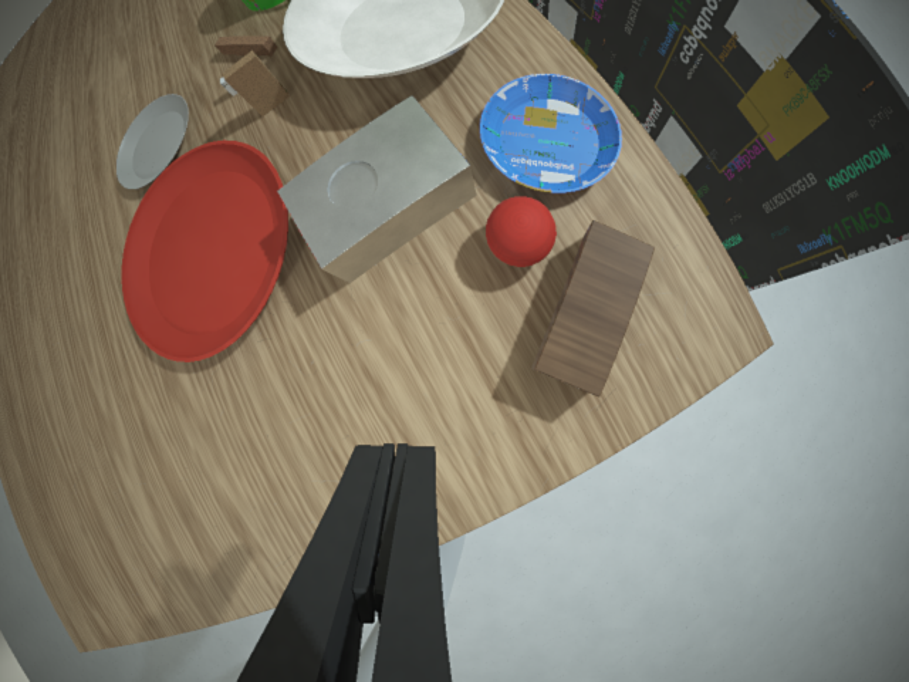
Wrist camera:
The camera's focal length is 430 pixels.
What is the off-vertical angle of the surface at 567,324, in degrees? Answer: Approximately 90 deg
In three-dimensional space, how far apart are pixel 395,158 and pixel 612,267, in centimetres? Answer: Approximately 18.6 centimeters
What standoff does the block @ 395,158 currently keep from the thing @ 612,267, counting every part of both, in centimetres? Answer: Approximately 10.0 centimeters
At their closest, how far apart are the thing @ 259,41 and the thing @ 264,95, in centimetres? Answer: Approximately 7.2 centimeters
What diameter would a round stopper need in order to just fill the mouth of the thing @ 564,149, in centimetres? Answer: Approximately 12.2 centimeters
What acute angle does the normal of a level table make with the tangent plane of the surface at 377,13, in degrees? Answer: Approximately 90 deg
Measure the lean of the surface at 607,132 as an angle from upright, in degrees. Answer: Approximately 40 deg
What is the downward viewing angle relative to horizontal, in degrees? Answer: Approximately 82 deg
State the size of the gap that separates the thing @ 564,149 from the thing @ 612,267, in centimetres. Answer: Approximately 3.5 centimeters
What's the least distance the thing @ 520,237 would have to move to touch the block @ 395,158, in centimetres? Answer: Approximately 2.9 centimeters
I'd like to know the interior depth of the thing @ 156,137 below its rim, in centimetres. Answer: Approximately 1.5 centimeters
